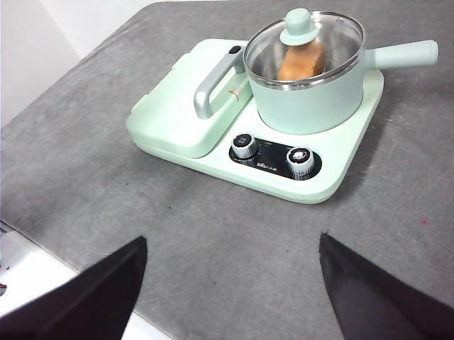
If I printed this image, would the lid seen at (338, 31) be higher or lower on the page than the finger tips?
higher
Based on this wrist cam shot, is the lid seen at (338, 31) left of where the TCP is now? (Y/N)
N
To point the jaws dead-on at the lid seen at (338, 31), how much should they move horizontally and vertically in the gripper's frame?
right: 5.5 inches, up: 3.5 inches
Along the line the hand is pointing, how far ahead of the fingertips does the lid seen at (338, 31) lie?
~14.2 inches
